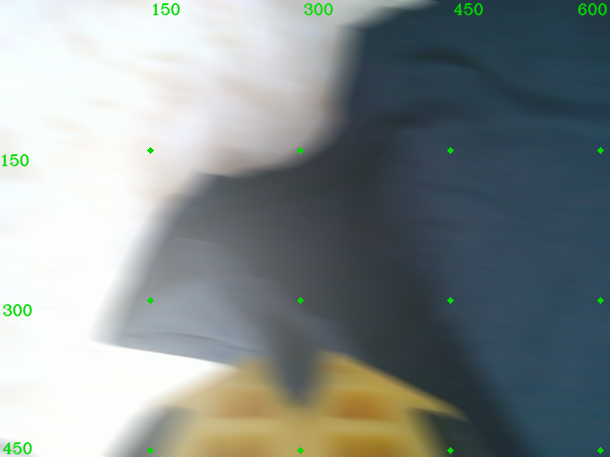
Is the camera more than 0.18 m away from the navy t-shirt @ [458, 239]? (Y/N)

Y

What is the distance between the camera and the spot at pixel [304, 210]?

Approx. 0.261 m

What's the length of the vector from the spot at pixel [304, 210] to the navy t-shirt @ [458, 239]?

Approx. 0.118 m

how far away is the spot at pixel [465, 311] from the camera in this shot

Approx. 0.289 m

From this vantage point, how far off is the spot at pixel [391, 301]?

Approx. 0.279 m

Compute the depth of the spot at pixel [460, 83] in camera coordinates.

Approx. 0.257 m

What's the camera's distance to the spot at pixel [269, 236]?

Approx. 0.257 m

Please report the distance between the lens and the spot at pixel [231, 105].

Approx. 0.238 m

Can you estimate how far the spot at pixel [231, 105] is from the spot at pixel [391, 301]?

Approx. 0.178 m

